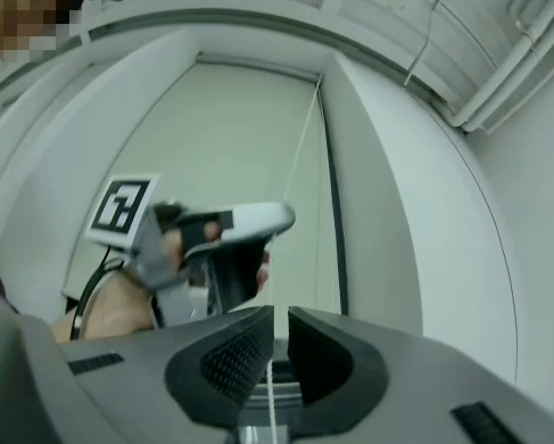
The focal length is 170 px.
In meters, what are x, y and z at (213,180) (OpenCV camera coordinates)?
(-0.182, -0.119, 0.466)

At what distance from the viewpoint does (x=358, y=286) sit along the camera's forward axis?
1.305 ft

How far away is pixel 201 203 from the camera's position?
43.2 centimetres

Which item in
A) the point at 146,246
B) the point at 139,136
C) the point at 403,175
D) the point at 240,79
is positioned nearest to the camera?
the point at 146,246

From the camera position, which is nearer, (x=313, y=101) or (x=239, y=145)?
(x=239, y=145)

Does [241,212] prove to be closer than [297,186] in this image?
Yes

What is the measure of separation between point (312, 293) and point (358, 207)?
261 millimetres

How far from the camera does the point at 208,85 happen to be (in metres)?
0.640

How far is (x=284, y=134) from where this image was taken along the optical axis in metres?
0.605

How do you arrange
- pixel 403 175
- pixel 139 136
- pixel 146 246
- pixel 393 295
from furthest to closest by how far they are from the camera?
pixel 139 136 → pixel 403 175 → pixel 393 295 → pixel 146 246

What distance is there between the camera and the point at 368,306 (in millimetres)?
349

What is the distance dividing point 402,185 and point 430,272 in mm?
190

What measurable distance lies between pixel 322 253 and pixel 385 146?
326 millimetres

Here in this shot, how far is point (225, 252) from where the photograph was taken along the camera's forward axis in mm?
172

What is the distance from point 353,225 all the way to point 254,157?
0.369 metres

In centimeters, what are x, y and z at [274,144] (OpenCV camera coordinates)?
(-0.8, -27.5, 57.3)

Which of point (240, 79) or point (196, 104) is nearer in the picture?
point (196, 104)

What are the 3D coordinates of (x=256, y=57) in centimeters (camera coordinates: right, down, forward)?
(-11.7, -95.7, 76.0)

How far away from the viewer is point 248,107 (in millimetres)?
626

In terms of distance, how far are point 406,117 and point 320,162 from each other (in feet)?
1.611

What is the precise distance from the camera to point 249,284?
0.584ft

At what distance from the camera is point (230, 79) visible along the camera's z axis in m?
0.694

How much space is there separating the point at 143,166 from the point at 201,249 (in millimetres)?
485
